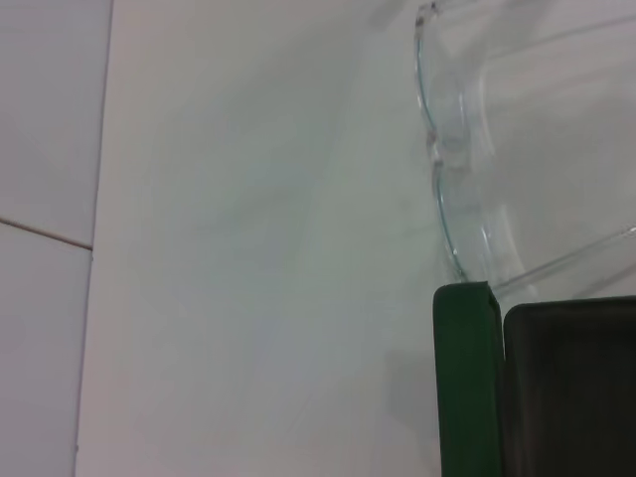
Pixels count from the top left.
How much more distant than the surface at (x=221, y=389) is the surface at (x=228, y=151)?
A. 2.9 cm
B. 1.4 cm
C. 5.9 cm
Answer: C
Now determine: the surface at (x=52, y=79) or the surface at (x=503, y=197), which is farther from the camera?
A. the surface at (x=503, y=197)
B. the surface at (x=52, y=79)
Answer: B
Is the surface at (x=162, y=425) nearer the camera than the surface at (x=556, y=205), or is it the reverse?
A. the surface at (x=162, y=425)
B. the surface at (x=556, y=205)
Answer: B
